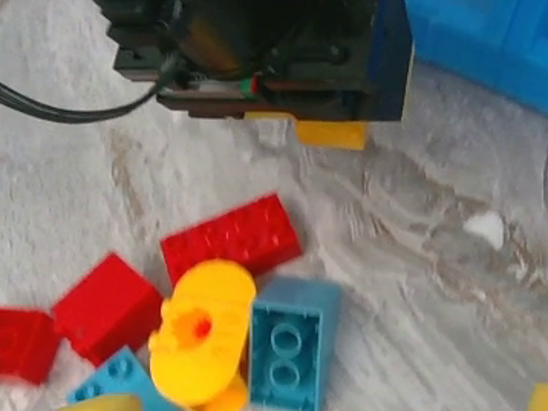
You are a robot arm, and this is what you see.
What's the depth to pixel 429,365, in cm? Reply in plain English. From the viewpoint of this photo, pixel 429,365 is 26.2 cm away.
What's the depth to pixel 178,315, in cm? Reply in plain English. From the viewpoint of this photo, pixel 178,315 is 26.5 cm away.
What's the depth to pixel 152,170, in cm? Reply in plain English. From the viewpoint of this photo, pixel 152,170 is 35.5 cm away.
What's the depth to pixel 126,313, in cm? Reply in plain English. From the viewpoint of this photo, pixel 126,313 is 27.1 cm away.
